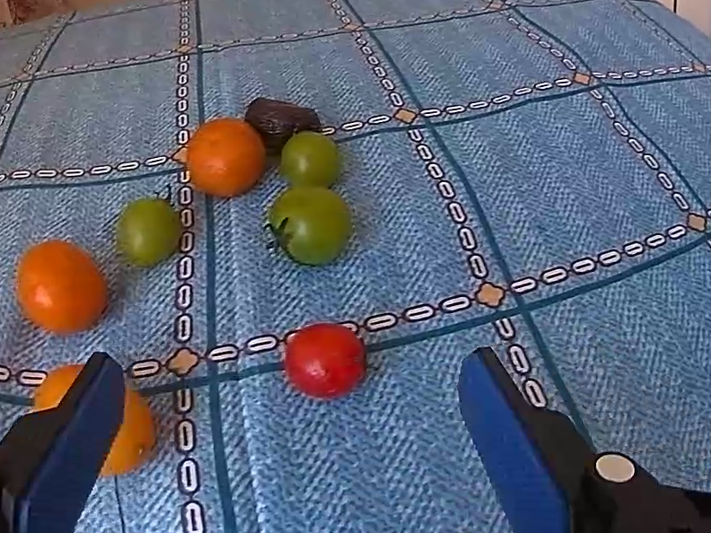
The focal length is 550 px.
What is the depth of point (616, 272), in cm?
21.5
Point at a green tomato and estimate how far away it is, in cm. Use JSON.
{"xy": [147, 231], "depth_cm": 23.4}
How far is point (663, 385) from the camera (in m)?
0.173
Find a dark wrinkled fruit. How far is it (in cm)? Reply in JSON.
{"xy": [282, 117], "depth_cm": 27.5}
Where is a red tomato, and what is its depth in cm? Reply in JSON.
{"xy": [325, 359], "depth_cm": 18.1}
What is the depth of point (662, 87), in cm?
31.1
